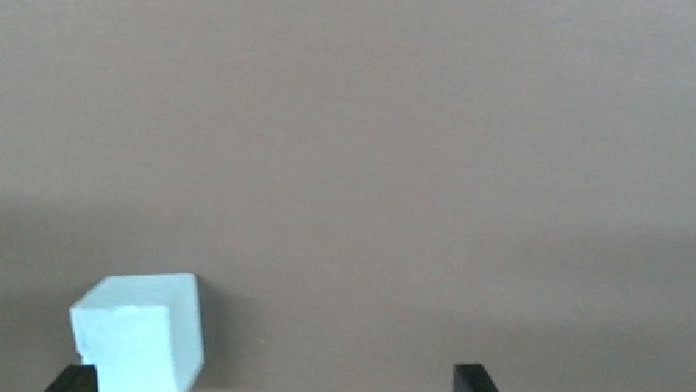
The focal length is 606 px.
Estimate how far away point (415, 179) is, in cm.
37.8
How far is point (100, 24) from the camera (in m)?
0.37
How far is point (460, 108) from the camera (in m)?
0.37
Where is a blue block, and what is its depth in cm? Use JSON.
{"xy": [138, 339], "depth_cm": 33.7}
